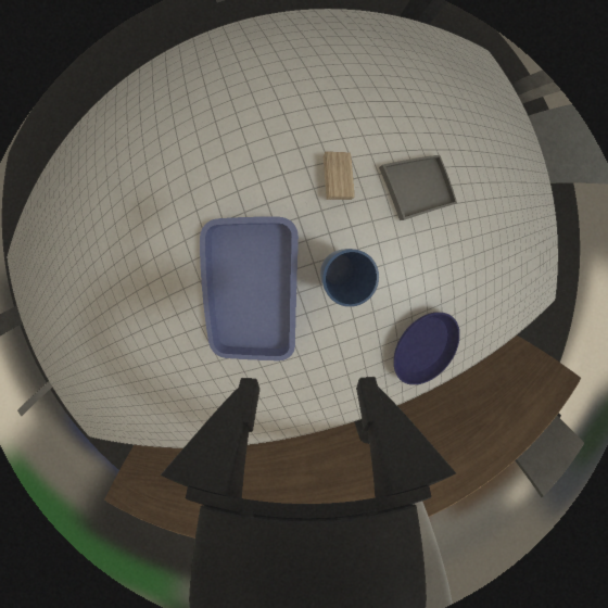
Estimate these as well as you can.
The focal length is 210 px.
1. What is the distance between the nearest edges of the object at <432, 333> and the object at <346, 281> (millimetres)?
roughly 106 millimeters
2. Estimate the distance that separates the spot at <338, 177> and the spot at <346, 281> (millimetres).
roughly 132 millimeters
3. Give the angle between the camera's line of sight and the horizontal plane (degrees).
roughly 72°
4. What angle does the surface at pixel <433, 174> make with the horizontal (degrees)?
roughly 0°
